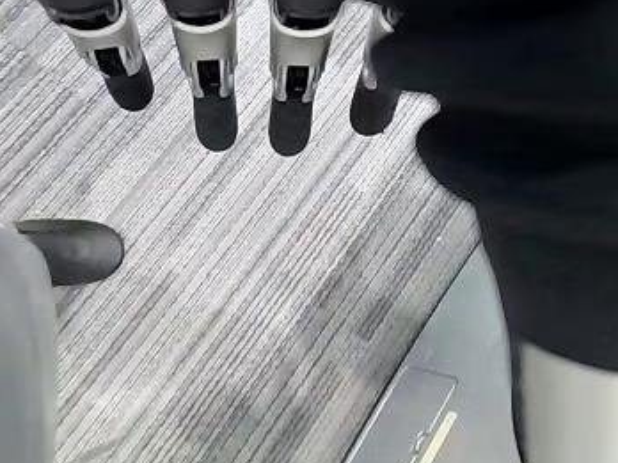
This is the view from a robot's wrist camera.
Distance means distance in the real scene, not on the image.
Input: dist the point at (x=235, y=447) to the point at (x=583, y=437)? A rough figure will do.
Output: The point at (x=235, y=447) and the point at (x=583, y=437) are 21 inches apart.
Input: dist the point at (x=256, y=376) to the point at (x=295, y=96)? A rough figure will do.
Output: The point at (x=256, y=376) and the point at (x=295, y=96) are 18 inches apart.
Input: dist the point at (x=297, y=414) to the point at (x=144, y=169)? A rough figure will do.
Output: The point at (x=297, y=414) and the point at (x=144, y=169) are 12 inches apart.
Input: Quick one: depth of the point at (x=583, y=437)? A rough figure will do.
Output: The depth of the point at (x=583, y=437) is 3 inches.
